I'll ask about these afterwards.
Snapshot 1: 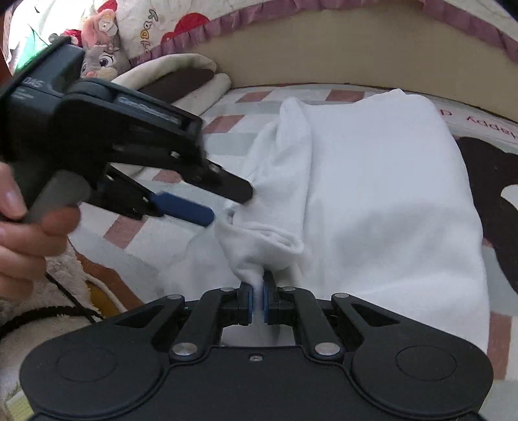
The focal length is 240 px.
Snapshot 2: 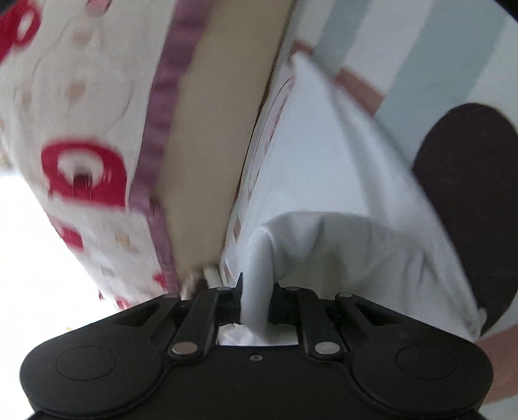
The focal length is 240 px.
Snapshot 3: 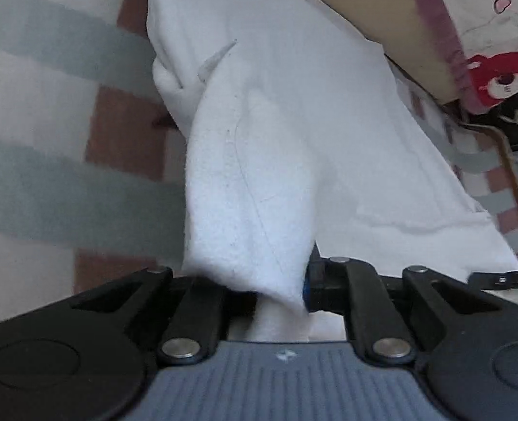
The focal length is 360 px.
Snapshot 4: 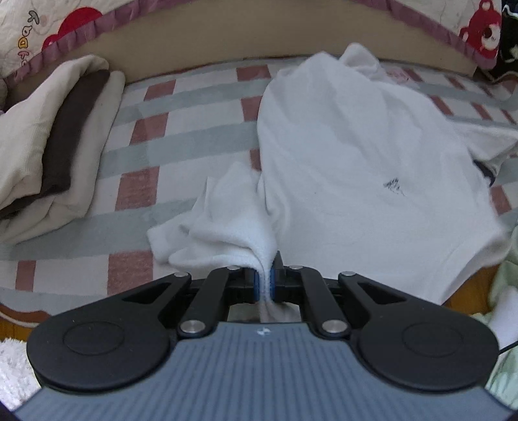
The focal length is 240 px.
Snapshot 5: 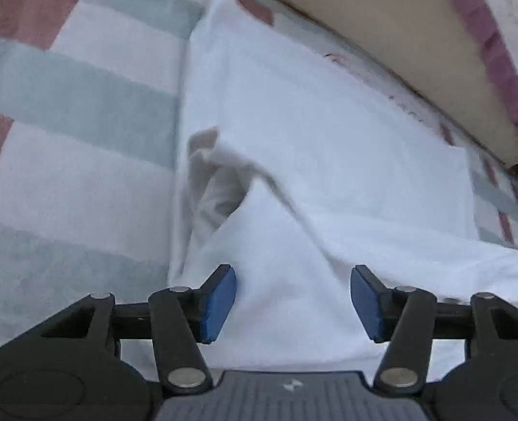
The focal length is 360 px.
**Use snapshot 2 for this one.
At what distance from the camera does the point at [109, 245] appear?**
Around 24.3 in.

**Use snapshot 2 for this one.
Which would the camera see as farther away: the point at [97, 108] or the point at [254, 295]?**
The point at [97, 108].

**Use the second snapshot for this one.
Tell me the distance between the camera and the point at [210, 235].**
Around 26.9 in.

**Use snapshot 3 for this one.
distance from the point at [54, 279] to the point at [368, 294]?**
Around 7.1 in.

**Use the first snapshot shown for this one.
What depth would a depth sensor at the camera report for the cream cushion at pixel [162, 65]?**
Around 15.3 in.

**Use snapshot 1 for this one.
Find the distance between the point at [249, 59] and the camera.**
Around 18.9 in.

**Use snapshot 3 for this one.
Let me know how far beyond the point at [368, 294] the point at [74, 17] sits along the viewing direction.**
Around 4.6 in.

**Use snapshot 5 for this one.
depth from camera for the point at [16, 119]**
Around 7.6 in.

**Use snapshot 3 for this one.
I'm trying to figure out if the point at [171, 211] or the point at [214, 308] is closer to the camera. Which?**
The point at [214, 308].

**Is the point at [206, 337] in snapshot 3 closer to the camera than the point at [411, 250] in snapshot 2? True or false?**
True.

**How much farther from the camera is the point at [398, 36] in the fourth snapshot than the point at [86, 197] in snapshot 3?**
8.7 in.

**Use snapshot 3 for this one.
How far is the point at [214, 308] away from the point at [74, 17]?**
Around 9.2 in.

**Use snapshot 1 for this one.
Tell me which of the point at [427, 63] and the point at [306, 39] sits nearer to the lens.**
The point at [427, 63].

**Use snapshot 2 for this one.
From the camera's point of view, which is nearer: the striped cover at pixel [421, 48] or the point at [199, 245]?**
The striped cover at pixel [421, 48].

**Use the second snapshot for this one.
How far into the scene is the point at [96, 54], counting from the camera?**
Around 8.8 in.

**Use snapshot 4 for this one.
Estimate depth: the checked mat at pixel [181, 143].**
Around 13.8 in.

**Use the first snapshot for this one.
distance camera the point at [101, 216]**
Around 14.1 in.

